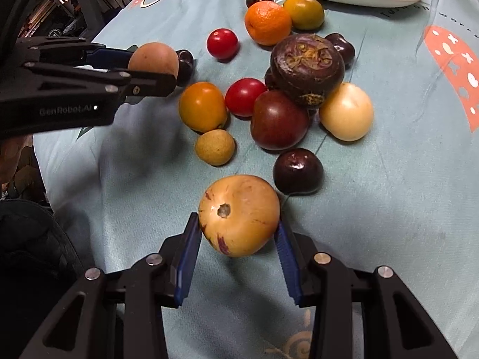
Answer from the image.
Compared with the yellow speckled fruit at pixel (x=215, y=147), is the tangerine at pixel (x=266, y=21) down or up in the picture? up
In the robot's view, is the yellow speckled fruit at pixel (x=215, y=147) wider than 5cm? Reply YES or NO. NO
